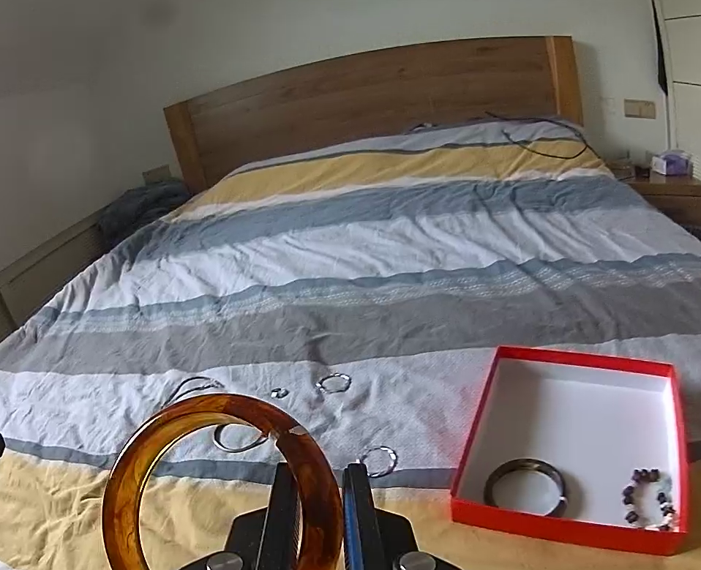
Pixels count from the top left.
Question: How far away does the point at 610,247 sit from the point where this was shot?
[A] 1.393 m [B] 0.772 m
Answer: [B] 0.772 m

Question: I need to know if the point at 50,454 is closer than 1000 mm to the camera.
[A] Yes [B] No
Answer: [A] Yes

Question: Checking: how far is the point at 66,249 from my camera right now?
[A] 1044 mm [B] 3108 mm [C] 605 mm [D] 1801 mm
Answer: [D] 1801 mm

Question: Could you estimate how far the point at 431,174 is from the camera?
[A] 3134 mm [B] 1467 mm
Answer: [B] 1467 mm

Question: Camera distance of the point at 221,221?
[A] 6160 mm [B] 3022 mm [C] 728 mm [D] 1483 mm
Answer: [D] 1483 mm

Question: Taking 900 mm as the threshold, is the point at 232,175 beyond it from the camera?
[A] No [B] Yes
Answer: [B] Yes

